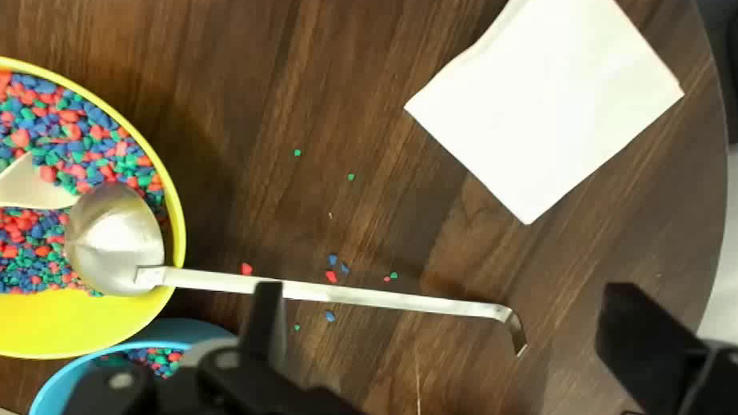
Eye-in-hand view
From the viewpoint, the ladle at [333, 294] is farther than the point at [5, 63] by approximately 95mm.
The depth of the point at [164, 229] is 348mm.
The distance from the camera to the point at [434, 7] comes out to 335mm.
